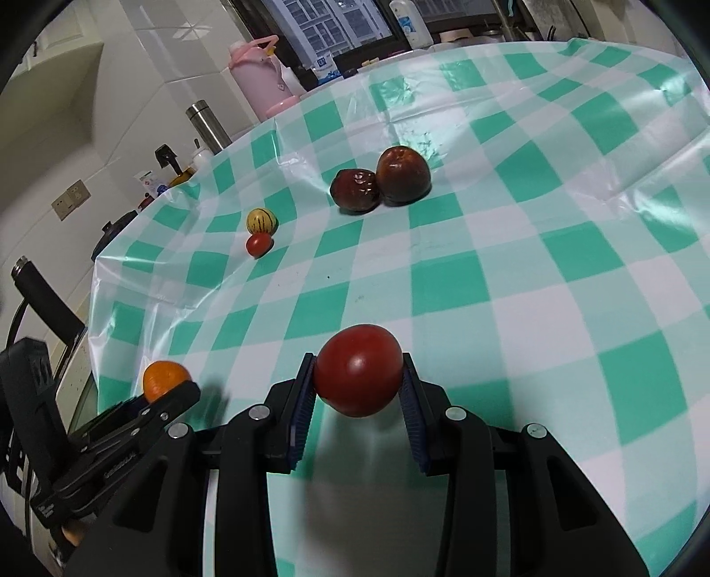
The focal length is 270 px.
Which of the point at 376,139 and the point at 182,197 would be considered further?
the point at 182,197

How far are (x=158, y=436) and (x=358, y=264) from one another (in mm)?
221

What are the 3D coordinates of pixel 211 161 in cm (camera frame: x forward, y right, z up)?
(44.4, -29.1, 26.6)

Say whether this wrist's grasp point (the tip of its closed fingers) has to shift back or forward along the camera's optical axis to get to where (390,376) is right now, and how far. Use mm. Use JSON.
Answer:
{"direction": "back", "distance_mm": 32}

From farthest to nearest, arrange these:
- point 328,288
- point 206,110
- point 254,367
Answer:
point 206,110 → point 328,288 → point 254,367

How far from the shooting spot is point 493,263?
0.611 ft

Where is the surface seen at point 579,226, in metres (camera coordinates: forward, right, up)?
(0.165, 0.184, 0.057)

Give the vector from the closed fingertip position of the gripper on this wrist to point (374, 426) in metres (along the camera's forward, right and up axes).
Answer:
(0.014, 0.009, -0.039)

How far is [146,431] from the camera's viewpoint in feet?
0.368

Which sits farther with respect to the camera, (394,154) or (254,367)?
(394,154)

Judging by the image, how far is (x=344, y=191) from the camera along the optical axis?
31.5 centimetres

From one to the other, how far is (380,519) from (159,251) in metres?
0.429

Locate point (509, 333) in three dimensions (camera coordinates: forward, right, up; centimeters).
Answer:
(14.5, 9.2, -2.3)

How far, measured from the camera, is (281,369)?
0.679 ft

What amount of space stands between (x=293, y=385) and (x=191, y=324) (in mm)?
328

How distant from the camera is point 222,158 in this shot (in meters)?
0.429

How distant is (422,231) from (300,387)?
203 millimetres

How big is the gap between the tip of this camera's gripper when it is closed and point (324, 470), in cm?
6.9

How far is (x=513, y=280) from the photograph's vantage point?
0.167m

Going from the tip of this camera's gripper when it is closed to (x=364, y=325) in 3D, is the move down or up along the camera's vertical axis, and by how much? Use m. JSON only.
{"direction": "up", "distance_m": 0.024}

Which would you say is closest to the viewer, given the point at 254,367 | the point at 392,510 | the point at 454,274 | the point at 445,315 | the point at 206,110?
the point at 392,510

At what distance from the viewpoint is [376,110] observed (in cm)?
32.9

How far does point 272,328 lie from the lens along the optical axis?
24.9cm

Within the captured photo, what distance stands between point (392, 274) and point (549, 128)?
223mm

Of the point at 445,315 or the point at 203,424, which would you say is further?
the point at 203,424

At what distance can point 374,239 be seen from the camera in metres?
0.280

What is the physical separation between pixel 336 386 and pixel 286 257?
0.900 ft
